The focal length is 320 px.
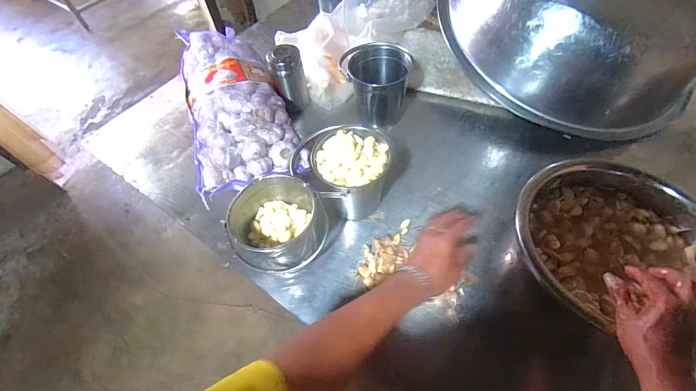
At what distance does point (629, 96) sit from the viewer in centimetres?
67.2

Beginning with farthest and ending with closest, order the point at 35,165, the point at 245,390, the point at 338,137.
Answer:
the point at 35,165 → the point at 338,137 → the point at 245,390

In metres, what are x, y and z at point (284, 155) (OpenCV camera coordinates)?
(-0.122, -0.078, 0.613)

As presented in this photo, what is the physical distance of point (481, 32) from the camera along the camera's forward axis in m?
0.67

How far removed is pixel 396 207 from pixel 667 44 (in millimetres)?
607

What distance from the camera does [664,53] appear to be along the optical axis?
61.1 cm

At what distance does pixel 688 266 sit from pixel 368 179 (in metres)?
0.50

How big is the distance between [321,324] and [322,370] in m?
0.05

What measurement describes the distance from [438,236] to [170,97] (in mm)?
817

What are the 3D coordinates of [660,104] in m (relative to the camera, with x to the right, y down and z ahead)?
(0.664, -0.194, 0.675)

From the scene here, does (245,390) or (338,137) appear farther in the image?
(338,137)

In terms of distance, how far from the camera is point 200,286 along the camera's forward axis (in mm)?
1400

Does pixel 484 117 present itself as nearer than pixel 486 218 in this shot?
No

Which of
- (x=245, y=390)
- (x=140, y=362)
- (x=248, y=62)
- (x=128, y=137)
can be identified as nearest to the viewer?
(x=245, y=390)

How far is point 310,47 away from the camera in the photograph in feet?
2.61

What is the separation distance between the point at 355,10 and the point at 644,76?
0.68 m

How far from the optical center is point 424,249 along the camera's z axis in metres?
0.46

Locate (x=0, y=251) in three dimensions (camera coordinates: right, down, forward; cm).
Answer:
(-160.2, 25.6, 146.3)

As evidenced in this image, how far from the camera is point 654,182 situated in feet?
1.69

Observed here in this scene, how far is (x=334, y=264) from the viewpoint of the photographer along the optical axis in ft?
1.91

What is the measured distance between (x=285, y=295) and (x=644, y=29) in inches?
34.28

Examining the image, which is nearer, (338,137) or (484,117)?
(338,137)

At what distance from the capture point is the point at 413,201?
0.64 meters
